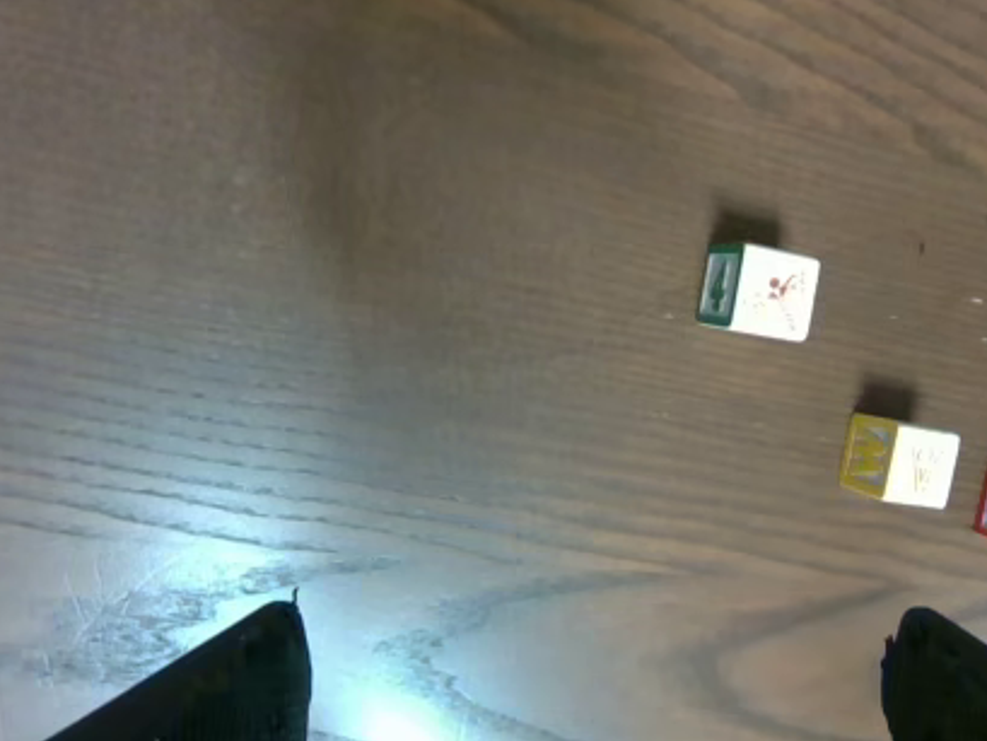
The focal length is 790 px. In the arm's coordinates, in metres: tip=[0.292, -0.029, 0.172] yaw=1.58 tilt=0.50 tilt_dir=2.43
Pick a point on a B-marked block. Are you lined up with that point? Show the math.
B-marked block: at (901, 454)
Where the gripper would land: (414, 423)
Offset right in the picture ≈ 0.177 m
Offset up in the picture ≈ -0.016 m
Picture right, in the arm's axes = (cos(yaw), sin(yaw)) = (cos(1.58), sin(1.58)) = (-0.009, 1.000)
Picture up, in the arm's axes = (-sin(yaw), cos(yaw)) = (-1.000, -0.009)
Move = offset right · picture right + offset up · picture up = 0.177 · (-0.009, 1.000) + (-0.016) · (-1.000, -0.009) = (0.014, 0.177) m
Target = tip + move = (0.292, -0.029) + (0.014, 0.177) = (0.306, 0.148) m
Length of the move = √(0.014² + 0.177²) = 0.178 m
Lined up (within 0.02 m)? 0.178 ≥ 0.02, so no
